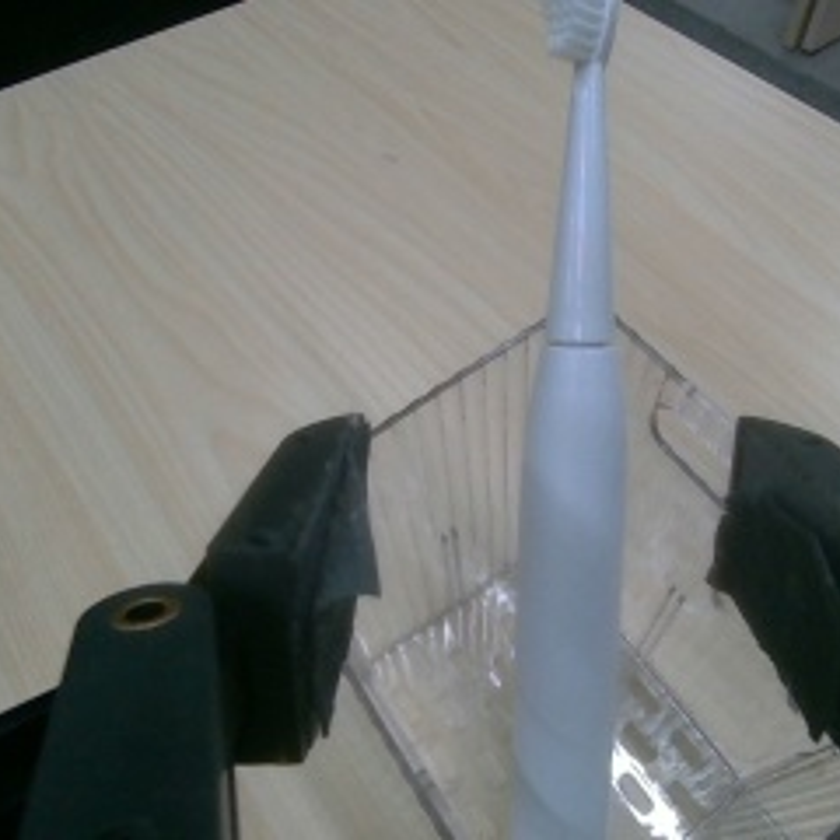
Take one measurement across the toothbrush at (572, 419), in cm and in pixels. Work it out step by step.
True span: about 1.9 cm
Opposite edges: (528, 418), (619, 422)
Span in the image = sqrt((619 - 528)^2 + (422 - 418)^2) = 91 px
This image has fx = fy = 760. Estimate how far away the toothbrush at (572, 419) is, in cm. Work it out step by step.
Depth = focal length * true span / span in the image = 760 * 1.9 / 91 = 15.9 cm
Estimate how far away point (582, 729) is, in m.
0.172
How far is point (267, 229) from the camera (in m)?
0.359
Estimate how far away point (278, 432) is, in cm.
29.4
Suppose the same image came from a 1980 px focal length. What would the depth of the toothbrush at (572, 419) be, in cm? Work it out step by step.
Depth = focal length * true span / span in the image = 1980 * 1.9 / 91 = 41.3 cm
